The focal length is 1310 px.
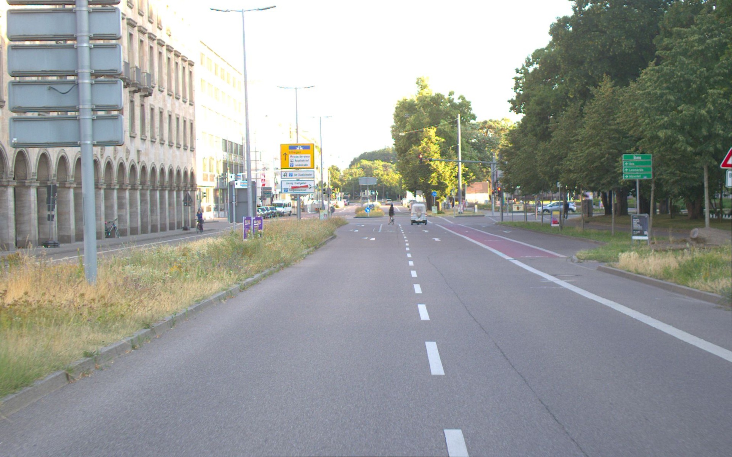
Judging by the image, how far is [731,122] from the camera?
42067 mm

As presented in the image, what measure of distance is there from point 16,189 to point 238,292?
37.1 metres

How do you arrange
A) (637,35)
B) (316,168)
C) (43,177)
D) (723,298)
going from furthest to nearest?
(316,168)
(637,35)
(43,177)
(723,298)

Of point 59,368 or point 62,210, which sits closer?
point 59,368

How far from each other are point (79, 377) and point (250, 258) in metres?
16.7

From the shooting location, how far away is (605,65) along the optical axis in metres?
72.5

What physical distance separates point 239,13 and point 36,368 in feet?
118

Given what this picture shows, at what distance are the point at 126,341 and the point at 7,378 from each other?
3981mm

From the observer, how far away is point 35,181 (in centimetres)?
6037

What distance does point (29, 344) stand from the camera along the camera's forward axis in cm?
1154

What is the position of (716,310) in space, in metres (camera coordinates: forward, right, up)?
(20.40, 5.51, -1.34)

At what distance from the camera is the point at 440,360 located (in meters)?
13.5

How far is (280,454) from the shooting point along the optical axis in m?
8.27

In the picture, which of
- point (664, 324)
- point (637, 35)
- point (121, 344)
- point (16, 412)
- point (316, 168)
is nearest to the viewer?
point (16, 412)

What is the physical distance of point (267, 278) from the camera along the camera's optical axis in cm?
2668

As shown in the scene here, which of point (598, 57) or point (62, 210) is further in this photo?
point (598, 57)

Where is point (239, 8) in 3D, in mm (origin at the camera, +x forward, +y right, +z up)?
(45640, -4346, 7474)

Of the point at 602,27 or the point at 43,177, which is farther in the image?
the point at 602,27

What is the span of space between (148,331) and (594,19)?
6352cm

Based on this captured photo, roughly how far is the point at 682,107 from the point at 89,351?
1316 inches

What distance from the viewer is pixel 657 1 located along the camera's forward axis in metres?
71.9

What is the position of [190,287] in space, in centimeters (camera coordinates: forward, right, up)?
(2095, -278, -102)

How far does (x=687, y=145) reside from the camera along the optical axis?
42.7 metres
